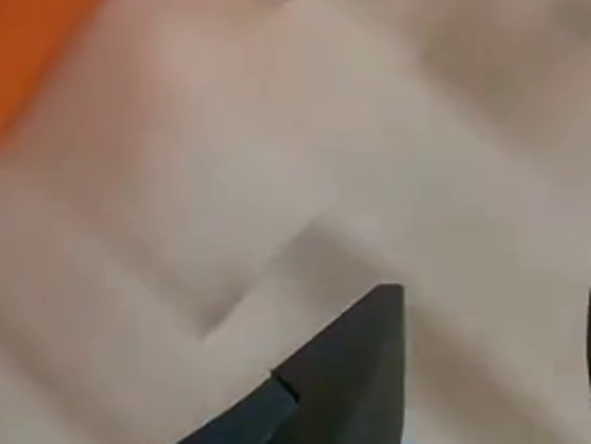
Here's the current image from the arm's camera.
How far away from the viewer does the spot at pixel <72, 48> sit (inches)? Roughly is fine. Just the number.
8
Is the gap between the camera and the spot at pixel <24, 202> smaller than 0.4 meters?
yes
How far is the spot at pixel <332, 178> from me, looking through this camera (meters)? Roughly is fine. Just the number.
0.19
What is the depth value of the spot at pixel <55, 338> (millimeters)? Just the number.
210
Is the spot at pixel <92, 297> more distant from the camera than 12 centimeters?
yes
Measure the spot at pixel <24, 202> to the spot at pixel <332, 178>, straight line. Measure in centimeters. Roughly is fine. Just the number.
9
